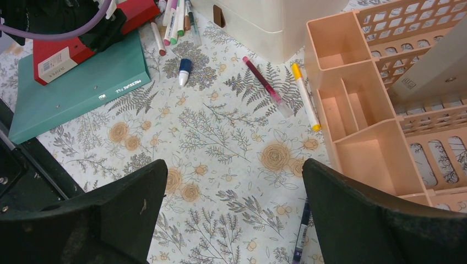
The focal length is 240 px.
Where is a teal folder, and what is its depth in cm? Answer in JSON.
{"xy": [110, 74], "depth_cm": 47.7}
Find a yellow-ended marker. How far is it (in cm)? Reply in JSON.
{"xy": [296, 68], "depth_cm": 39.3}
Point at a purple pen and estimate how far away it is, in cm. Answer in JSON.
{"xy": [284, 110], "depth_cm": 37.6}
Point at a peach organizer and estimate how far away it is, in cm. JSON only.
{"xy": [370, 135], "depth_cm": 29.3}
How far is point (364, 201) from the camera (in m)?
0.080
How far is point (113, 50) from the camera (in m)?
0.511
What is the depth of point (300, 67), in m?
0.404
